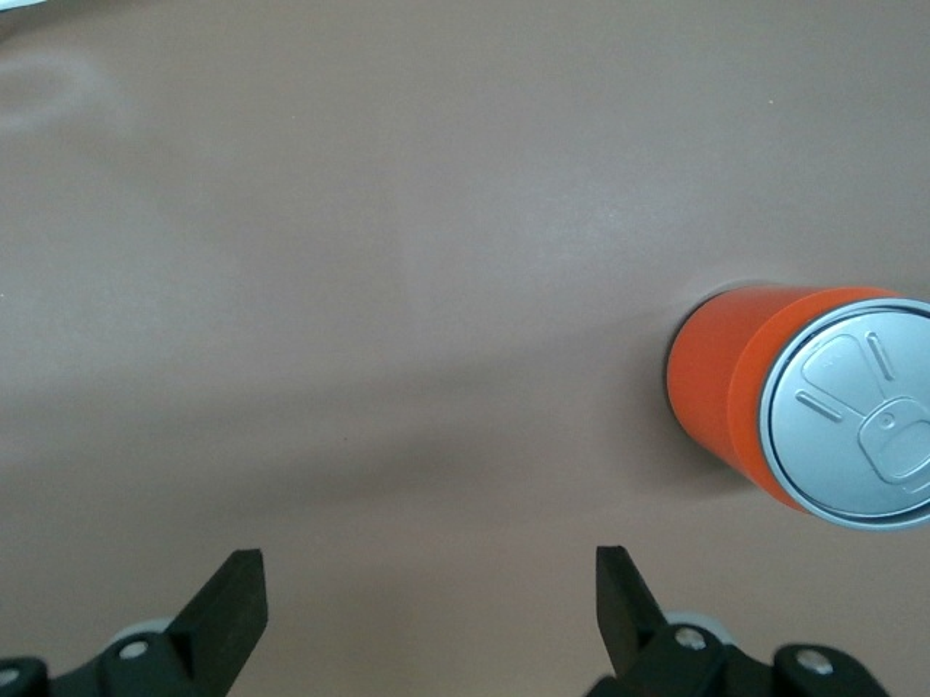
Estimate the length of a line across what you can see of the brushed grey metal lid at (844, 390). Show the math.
Real size ≈ 15.8 cm
Endpoints: (844, 307), (844, 524)
Apparent size = 524 − 307 = 217 px
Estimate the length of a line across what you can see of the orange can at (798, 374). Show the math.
Real size ≈ 16.7 cm
Endpoints: (798, 288), (798, 508)
Apparent size = 508 − 288 = 220 px
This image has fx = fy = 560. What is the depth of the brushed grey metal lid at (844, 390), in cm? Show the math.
Distance from the camera = focal length × real size / apparent size = 560 × 15.8 / 217 = 40.8 cm
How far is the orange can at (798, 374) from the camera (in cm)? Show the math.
Distance from the camera = focal length × real size / apparent size = 560 × 16.7 / 220 = 42.5 cm
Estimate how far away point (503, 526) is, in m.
0.63
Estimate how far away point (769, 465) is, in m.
0.40
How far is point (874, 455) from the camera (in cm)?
39.5
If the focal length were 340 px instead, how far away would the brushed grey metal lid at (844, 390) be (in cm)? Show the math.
Distance from the camera = focal length × real size / apparent size = 340 × 15.8 / 217 = 24.8 cm
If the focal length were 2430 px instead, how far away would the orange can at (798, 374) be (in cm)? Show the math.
Distance from the camera = focal length × real size / apparent size = 2430 × 16.7 / 220 = 184.5 cm
